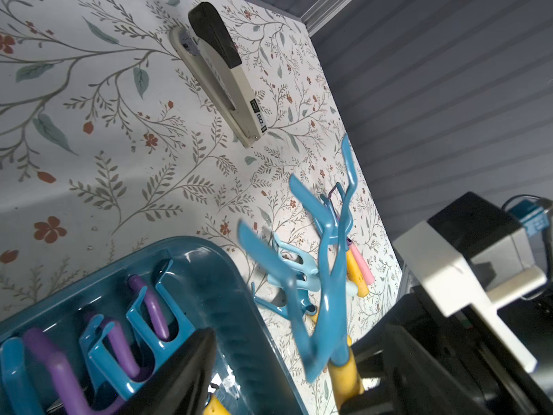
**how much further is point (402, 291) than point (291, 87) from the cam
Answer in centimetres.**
17.3 cm.

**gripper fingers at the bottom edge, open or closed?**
They're open.

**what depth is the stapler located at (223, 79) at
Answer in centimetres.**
28.7 cm.

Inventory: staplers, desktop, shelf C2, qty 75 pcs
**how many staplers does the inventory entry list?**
The entry lists 75 pcs.

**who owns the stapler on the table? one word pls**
Unknown

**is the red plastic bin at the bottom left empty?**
The bin is teal, and not empty.

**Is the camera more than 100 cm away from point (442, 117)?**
No.

